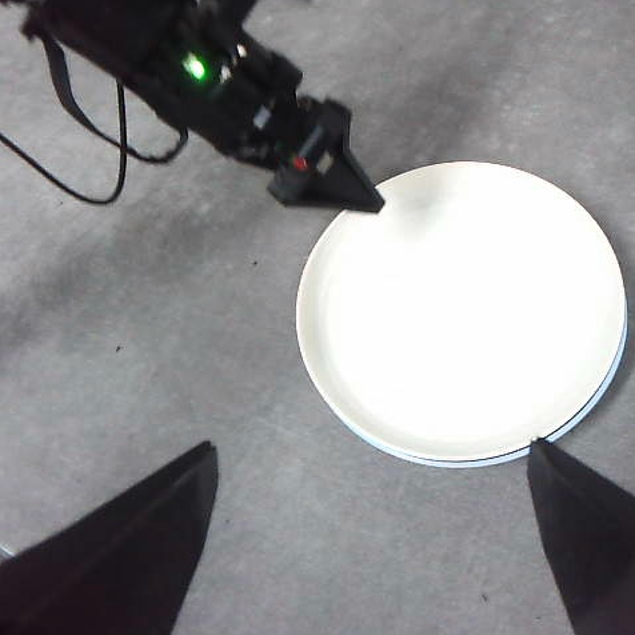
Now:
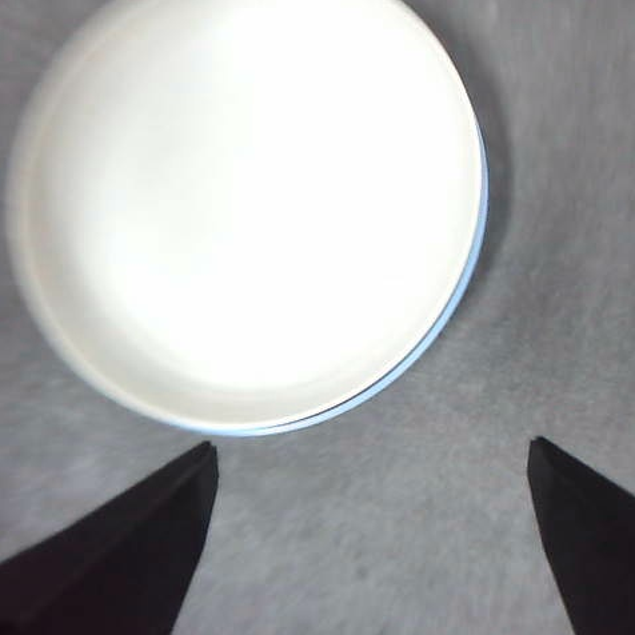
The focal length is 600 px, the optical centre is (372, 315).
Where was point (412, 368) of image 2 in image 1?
hidden
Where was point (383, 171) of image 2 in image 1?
[547, 313]
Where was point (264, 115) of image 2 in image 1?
[468, 262]
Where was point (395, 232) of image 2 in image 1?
[550, 355]
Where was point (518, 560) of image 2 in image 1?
hidden
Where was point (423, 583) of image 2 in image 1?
[533, 616]
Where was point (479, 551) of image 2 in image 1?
hidden
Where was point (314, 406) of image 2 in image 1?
[476, 456]
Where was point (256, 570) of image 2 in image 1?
[402, 576]
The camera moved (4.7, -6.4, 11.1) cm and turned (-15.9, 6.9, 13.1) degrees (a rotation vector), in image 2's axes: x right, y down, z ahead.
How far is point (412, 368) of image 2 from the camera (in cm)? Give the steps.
Match in image 1: hidden, so can't triangulate
Estimated depth ≈ 26.5 cm
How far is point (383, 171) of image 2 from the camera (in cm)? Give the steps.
Match in image 1: (547, 313)
Lens distortion: small
Without the rotation = (547, 313) rotated by (15.9, -6.9, -13.1) degrees = (453, 113)
Parallax in x = 453 − 383 = 70 px
Pixels from centre = 453 − 372 = 81 px
Depth = (focal length × move right − pixels from centre × move ahead) / parallax = (600 × 4.7 − 81 × 11.1) / 70 = (2820 − 899.1) / 70 = 1920.9 / 70 = 27.4 cm
